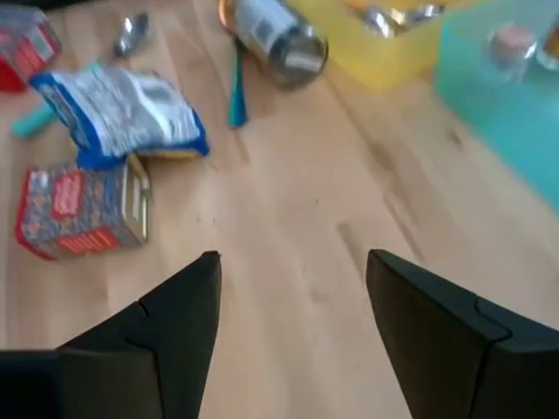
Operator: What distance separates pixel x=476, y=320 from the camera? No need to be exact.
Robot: 7 cm
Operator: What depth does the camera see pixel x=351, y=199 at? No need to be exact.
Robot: 30 cm
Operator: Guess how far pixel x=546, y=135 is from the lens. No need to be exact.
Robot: 27 cm
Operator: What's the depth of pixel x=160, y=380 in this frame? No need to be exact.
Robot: 6 cm
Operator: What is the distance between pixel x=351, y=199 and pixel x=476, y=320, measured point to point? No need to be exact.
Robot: 24 cm
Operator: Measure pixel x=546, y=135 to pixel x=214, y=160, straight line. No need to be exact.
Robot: 25 cm
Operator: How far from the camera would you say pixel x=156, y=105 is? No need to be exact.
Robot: 32 cm
